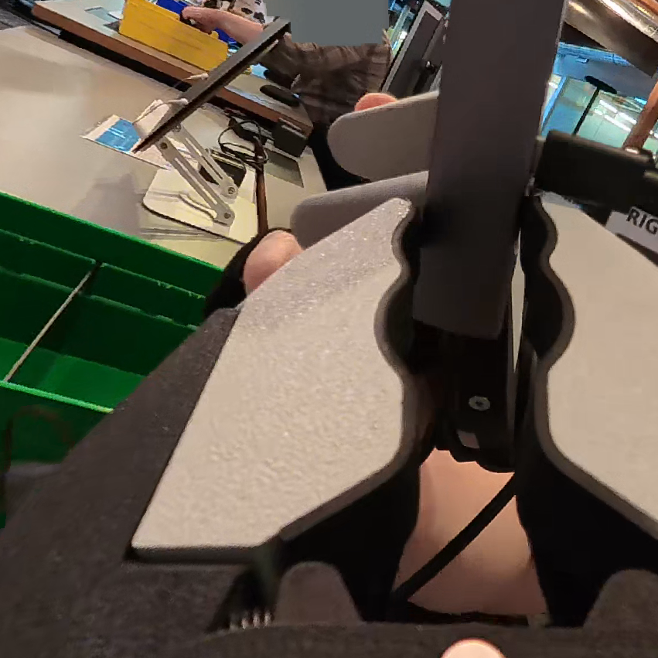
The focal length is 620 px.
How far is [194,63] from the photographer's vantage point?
1.893 metres

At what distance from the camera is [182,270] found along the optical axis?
20.52 inches

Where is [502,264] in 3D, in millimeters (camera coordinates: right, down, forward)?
(38, -15, 129)

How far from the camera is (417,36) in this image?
1649mm

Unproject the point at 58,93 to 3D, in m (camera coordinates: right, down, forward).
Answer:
(-0.489, -0.463, 1.287)

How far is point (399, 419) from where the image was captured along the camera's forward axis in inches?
3.10

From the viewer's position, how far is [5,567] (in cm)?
7.3

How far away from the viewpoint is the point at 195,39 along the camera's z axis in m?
1.845

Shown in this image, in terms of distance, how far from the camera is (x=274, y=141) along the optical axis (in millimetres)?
1722

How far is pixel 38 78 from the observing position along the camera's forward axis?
1314mm

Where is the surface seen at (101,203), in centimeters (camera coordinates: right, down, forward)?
(-28.5, -17.9, 90.9)

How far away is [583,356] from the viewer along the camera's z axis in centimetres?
8.1

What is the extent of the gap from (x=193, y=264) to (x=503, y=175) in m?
0.424
